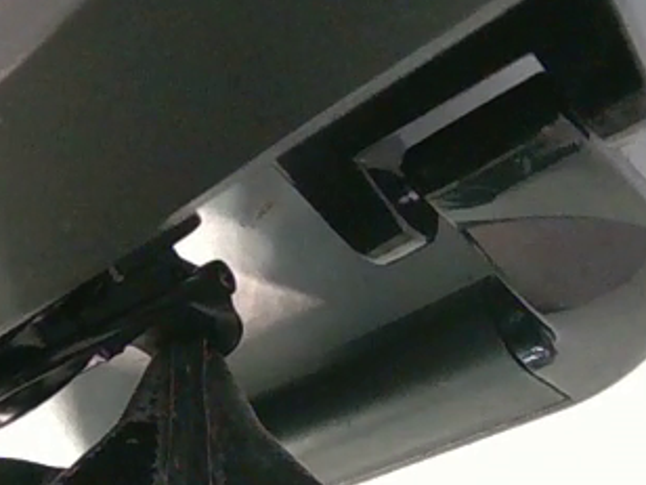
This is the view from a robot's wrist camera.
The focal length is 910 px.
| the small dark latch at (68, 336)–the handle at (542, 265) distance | 0.058 m |
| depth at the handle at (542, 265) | 0.110 m |
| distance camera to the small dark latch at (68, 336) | 0.112 m |
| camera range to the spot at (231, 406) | 0.111 m |
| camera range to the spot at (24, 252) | 0.060 m |
